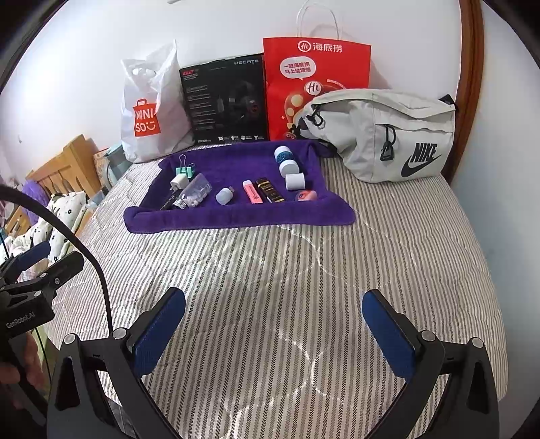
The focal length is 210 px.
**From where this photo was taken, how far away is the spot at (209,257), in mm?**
291 millimetres

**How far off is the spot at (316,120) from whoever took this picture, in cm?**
35.8 centimetres

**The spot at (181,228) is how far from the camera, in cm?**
32.4 centimetres

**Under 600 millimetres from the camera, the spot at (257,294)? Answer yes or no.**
yes

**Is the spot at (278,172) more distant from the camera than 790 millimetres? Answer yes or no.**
no

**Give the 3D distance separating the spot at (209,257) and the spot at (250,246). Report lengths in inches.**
2.5 inches

